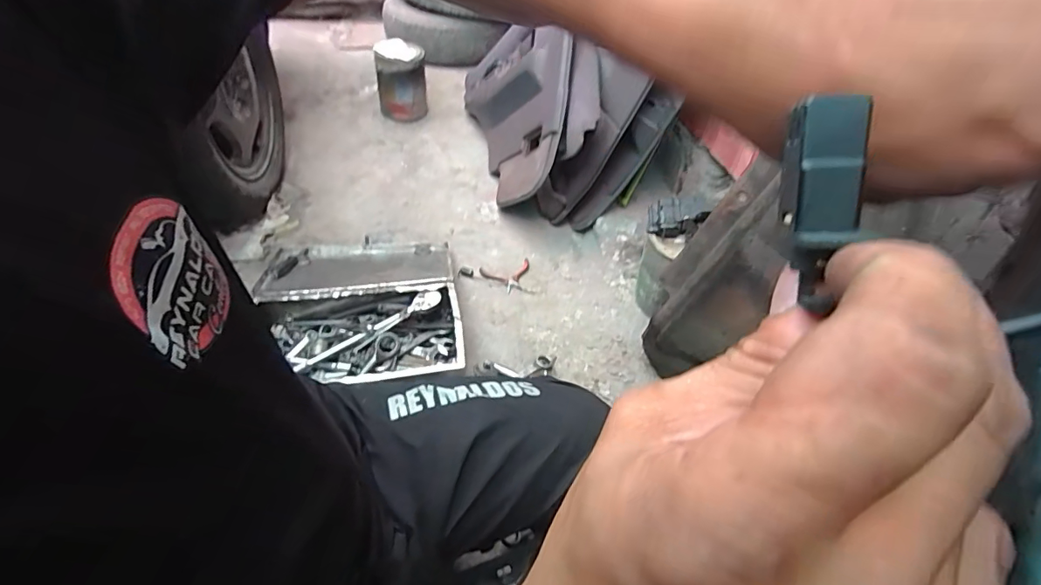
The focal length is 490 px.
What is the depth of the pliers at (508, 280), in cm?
116.7
